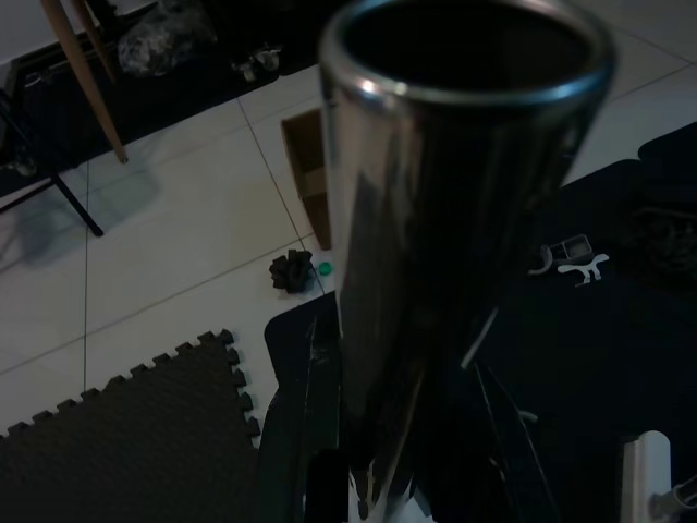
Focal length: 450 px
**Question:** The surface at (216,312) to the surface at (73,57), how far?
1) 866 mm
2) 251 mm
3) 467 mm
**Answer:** 1

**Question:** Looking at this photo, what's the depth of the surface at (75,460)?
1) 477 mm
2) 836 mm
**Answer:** 2

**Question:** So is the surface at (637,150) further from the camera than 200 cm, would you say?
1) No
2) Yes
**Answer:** 1

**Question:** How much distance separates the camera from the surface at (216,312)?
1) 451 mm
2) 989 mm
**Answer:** 2

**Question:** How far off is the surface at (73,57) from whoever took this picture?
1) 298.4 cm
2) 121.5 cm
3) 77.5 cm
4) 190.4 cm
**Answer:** 2

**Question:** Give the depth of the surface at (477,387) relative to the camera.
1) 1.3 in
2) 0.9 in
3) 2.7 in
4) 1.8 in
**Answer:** 3

